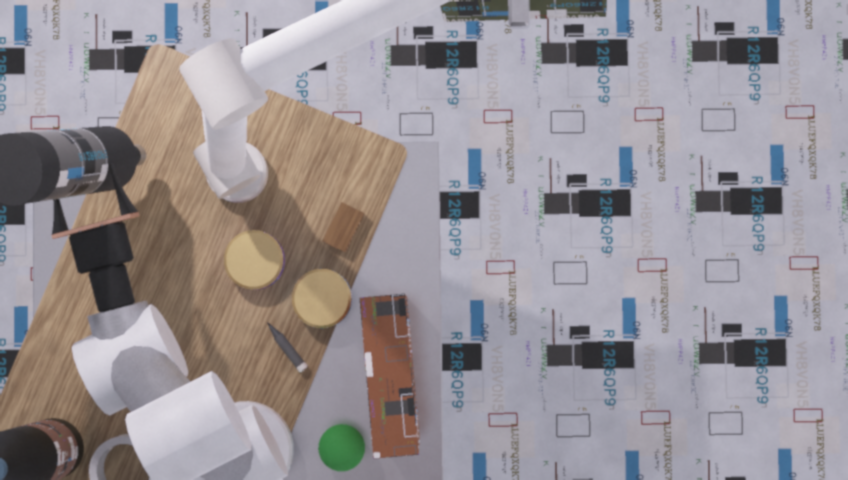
The block at column 343, row 227 or the bottle at column 64, row 163: which one is farther away from the camera?
A: the bottle B: the block
B
the depth at the can at column 254, row 260?
A: 3.70 meters B: 2.16 meters C: 6.32 meters D: 10.82 meters
B
How far from the block at column 343, row 227 is pixel column 143, row 475?
A: 1.59 meters B: 0.46 meters C: 0.85 meters
B
Determine whether pixel column 97, row 273 is positioned at a distance of less than 4.7 meters from the camera.
A: No B: Yes
B
